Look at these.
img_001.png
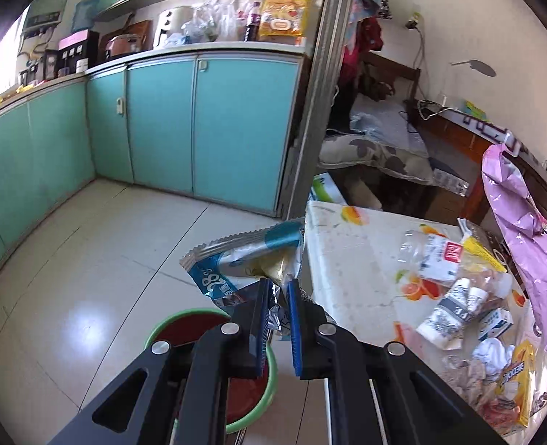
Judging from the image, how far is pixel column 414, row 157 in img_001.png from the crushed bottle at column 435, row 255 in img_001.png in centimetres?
approximately 67.2 centimeters

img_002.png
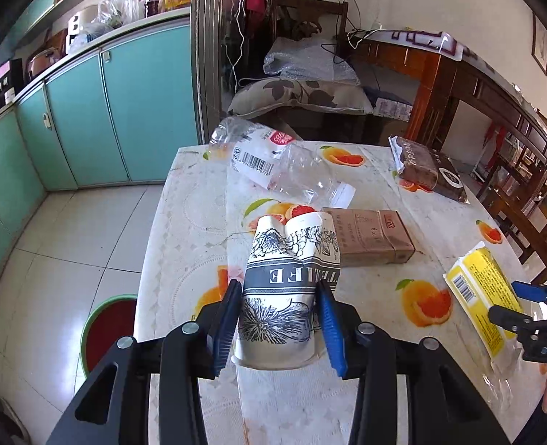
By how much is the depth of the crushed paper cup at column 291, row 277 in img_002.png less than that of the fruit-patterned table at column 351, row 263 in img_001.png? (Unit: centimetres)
17.2 centimeters

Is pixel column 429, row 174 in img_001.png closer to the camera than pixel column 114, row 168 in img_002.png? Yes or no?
yes

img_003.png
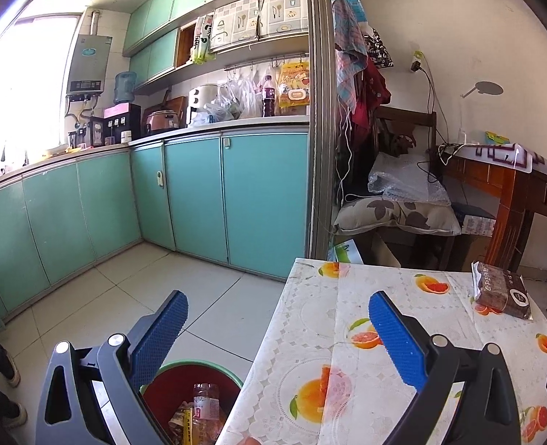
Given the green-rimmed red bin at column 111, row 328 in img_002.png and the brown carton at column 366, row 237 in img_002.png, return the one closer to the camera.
the brown carton

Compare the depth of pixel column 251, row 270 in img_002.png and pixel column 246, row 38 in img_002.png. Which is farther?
pixel column 246, row 38 in img_002.png

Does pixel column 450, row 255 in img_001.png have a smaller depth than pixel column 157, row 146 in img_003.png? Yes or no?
yes

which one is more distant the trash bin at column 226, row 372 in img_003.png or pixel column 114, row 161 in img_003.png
pixel column 114, row 161 in img_003.png

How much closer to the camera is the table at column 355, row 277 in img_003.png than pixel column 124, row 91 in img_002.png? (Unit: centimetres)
26.7 centimeters

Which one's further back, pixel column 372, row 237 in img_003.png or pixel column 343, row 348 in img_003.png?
pixel column 372, row 237 in img_003.png

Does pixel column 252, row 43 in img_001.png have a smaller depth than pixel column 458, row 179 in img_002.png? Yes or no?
no

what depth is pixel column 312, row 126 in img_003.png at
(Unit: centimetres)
approximately 57.1 centimeters

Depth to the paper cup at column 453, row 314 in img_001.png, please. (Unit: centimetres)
approximately 16.5 centimeters

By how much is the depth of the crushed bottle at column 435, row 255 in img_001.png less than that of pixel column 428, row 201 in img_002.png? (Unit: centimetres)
5.8 centimeters

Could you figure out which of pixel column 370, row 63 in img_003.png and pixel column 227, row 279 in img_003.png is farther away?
pixel column 227, row 279 in img_003.png

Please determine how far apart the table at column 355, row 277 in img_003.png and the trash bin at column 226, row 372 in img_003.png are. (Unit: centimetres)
approximately 31.3 centimeters

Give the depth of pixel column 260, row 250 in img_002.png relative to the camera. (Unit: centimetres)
approximately 11.9 centimeters

